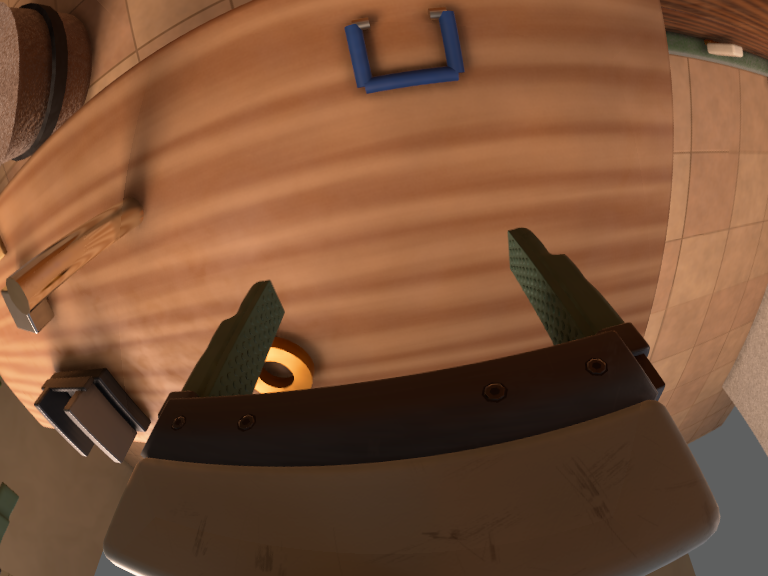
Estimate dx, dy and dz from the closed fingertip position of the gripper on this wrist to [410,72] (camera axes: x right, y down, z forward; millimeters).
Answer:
(13, -120, 18)

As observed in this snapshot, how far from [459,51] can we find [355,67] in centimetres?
6.2

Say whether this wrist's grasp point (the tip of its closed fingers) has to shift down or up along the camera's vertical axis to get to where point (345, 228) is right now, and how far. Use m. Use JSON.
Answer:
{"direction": "up", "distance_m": 0.035}

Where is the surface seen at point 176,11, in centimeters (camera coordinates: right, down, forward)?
(-65.6, -87.4, 67.0)

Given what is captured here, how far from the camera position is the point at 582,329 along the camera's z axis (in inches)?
3.16

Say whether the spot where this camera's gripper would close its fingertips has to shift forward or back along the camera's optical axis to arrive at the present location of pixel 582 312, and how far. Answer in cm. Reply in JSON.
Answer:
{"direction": "back", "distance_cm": 6.8}

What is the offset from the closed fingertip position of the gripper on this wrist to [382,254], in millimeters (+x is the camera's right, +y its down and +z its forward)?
(-3, -17, 91)

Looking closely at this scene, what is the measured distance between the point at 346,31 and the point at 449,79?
68 millimetres

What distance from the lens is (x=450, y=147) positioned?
202 millimetres

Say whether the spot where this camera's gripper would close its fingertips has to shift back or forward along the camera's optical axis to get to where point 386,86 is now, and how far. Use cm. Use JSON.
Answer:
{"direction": "forward", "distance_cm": 2.3}

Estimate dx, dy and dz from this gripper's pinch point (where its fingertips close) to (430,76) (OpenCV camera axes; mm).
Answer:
(25, -117, 18)

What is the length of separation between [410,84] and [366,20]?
0.05 m

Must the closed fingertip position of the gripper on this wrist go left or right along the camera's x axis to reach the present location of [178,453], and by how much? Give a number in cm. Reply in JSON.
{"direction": "left", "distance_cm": 4.7}

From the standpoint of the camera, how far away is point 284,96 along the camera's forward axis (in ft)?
0.61

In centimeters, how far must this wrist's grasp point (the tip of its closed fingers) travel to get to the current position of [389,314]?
12.2

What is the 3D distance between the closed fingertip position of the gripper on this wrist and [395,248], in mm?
91

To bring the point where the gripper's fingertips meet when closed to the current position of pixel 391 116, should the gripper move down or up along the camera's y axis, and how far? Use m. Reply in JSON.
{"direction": "up", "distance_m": 0.100}

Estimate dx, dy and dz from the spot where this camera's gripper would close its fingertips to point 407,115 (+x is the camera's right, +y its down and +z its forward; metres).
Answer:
(0.012, -0.101, 0.040)

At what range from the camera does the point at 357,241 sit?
0.783ft

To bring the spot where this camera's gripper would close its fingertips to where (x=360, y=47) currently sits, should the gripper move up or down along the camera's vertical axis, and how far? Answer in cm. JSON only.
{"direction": "up", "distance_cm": 13.3}
